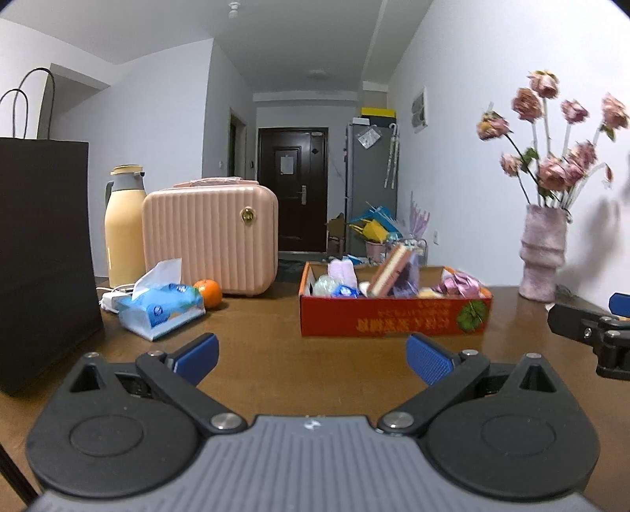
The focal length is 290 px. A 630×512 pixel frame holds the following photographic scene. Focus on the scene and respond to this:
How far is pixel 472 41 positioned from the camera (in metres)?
1.078

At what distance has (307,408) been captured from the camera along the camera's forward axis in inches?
11.25

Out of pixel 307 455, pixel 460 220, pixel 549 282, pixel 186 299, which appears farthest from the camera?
pixel 460 220

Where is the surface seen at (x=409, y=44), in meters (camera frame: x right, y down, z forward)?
(0.925, -2.105, 2.149)

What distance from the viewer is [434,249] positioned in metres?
1.961

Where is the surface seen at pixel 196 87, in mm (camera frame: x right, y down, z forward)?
(-1174, -1761, 2412)

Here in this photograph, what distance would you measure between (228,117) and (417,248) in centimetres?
270.4

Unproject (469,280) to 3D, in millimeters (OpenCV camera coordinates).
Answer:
(285, 32, 484)

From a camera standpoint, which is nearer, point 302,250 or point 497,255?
point 497,255

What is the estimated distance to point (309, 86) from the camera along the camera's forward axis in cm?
392.6

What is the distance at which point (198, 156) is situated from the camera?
2577mm

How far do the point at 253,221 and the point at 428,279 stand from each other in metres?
0.410

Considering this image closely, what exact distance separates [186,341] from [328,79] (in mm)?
4287

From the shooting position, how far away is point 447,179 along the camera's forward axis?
1.716 m

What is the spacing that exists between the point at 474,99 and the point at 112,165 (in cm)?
337.9

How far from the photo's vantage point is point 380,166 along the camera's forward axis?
299.7 cm

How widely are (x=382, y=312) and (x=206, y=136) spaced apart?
9.208 ft

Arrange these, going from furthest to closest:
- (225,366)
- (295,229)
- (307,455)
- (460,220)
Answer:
(295,229) → (460,220) → (225,366) → (307,455)

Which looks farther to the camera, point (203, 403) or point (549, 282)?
point (549, 282)

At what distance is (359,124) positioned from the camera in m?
2.907

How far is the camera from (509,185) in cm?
103.3

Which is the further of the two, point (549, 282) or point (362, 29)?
point (362, 29)

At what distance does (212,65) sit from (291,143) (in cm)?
230.1
